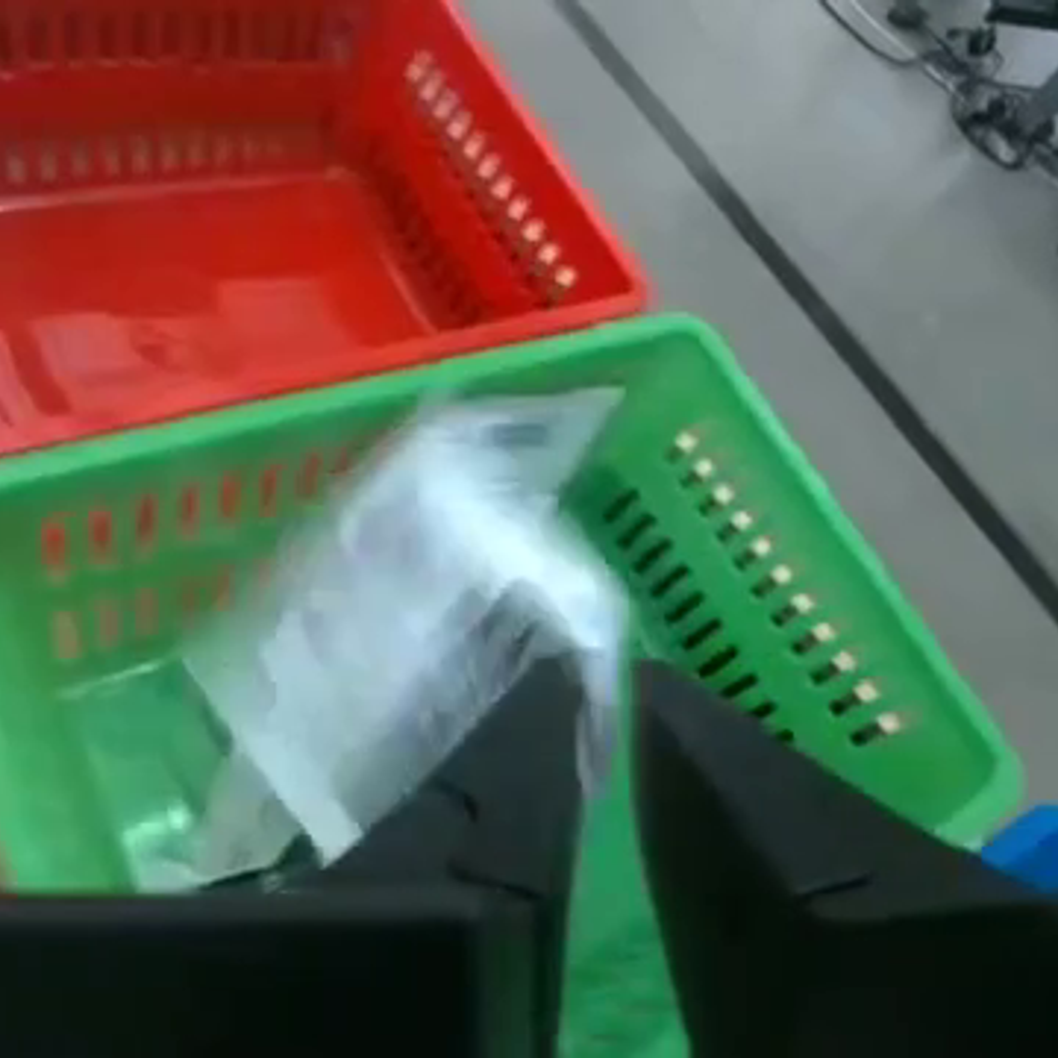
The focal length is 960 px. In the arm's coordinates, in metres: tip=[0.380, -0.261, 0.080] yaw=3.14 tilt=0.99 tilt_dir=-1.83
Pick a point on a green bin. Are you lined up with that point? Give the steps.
Green bin: pixel (163, 739)
Going straight down, the gripper lands at: (399, 874)
Gap right in the image ≈ -0.047 m
Gap up in the image ≈ 0.020 m
Image right, in the arm's axes = (cos(yaw), sin(yaw)) = (cos(3.14), sin(3.14)) = (-1.000, 0.002)
Image up, in the arm's axes = (-sin(yaw), cos(yaw)) = (-0.002, -1.000)
Move = gap right × image right + gap up × image up = -0.047 × (-1.000, 0.002) + 0.020 × (-0.002, -1.000) = (0.047, -0.020) m
Goal = tip + move = (0.380, -0.261) + (0.047, -0.020) = (0.427, -0.281) m
Length of the move = √(0.047² + (-0.020)²) = 0.051 m
Lined up (within 0.02 m)? 0.051 ≥ 0.02, so no
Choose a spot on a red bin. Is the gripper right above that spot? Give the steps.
Red bin: pixel (74, 365)
Going straight down, the gripper lands at: (399, 874)
Gap right in the image ≈ -0.081 m
Gap up in the image ≈ 0.099 m
Image right, in the arm's axes = (cos(yaw), sin(yaw)) = (cos(3.14), sin(3.14)) = (-1.000, 0.002)
Image up, in the arm's axes = (-sin(yaw), cos(yaw)) = (-0.002, -1.000)
Move = gap right × image right + gap up × image up = -0.081 × (-1.000, 0.002) + 0.099 × (-0.002, -1.000) = (0.081, -0.099) m
Goal = tip + move = (0.380, -0.261) + (0.081, -0.099) = (0.461, -0.360) m
Length of the move = √(0.081² + (-0.099)²) = 0.128 m
Lined up (within 0.02 m)? 0.128 ≥ 0.02, so no
